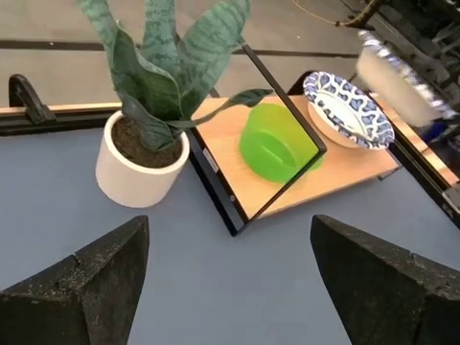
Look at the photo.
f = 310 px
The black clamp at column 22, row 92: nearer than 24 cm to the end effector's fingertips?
No.

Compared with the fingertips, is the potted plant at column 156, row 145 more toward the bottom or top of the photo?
Top.

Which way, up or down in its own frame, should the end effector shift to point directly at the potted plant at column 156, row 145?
Down.

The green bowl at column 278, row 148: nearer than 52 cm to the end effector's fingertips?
Yes.

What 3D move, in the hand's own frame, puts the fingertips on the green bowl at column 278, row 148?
8.1 cm to the right, 4.3 cm down and 27.5 cm forward.

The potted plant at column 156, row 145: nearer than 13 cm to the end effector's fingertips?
No.

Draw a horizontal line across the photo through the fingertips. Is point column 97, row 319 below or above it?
Below.

